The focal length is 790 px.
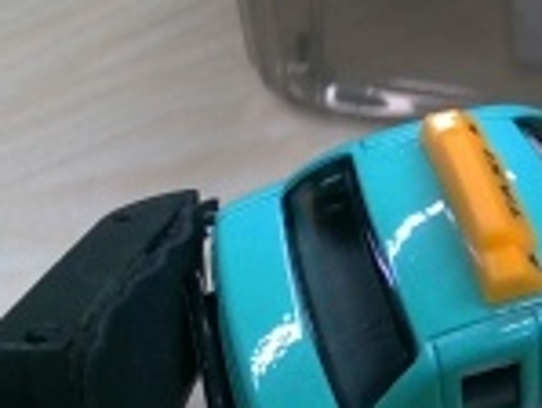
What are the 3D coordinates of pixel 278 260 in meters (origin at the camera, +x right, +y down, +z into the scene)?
(0.001, 0.006, 0.087)

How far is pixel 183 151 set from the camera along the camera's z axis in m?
0.22

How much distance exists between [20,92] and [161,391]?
168 mm

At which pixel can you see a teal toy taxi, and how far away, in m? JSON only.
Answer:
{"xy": [492, 300], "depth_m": 0.075}

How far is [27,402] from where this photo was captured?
7.0 centimetres

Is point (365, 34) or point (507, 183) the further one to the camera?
point (365, 34)

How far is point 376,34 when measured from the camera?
0.791 ft

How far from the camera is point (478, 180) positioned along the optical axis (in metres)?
0.08

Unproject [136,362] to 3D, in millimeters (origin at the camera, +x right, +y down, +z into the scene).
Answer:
(-12, 15, 79)

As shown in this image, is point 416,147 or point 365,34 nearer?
point 416,147

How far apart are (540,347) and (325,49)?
0.572 feet

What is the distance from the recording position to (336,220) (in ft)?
0.29

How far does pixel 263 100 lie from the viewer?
230 millimetres

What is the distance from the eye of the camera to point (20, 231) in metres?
0.21

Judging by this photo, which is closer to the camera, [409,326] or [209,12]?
[409,326]

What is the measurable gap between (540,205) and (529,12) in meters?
0.18

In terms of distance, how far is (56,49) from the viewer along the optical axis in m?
0.24

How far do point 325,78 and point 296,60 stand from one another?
11 mm
